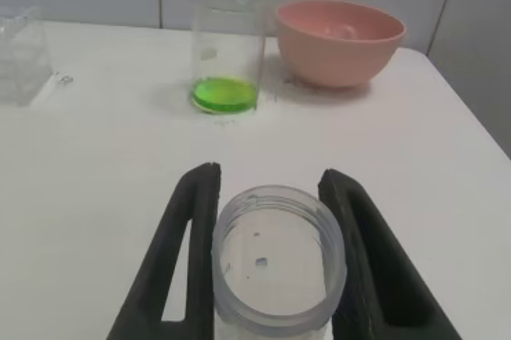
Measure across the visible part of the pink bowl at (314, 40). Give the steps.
Actual size ≈ 12.7 cm
Opposite edges: (278, 44), (398, 44)
Apparent size = 398 − 278 = 120 px
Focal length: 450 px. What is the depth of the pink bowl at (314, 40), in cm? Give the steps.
Depth = focal length × actual size / apparent size = 450 × 12.7 / 120 = 47.6 cm
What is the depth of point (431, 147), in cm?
44.1
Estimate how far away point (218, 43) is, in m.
0.436
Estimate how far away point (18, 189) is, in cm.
35.2
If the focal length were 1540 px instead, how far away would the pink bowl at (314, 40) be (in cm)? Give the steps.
Depth = focal length × actual size / apparent size = 1540 × 12.7 / 120 = 163.0 cm
